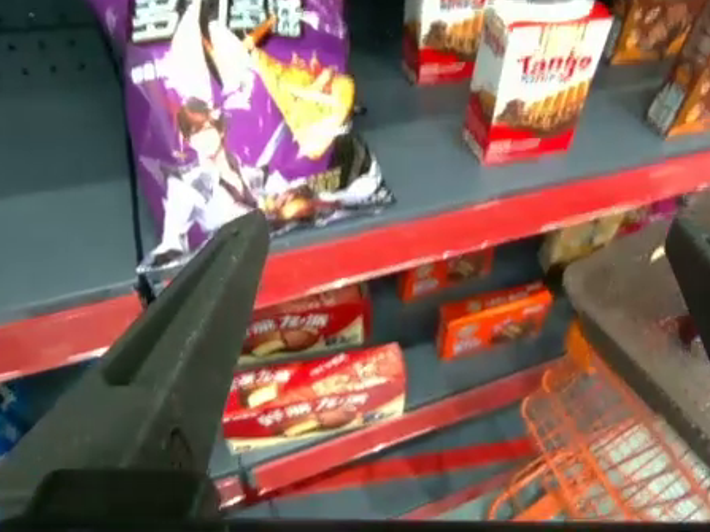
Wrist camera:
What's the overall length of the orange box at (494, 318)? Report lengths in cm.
18.2 cm.
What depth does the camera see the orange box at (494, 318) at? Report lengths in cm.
79.3 cm.
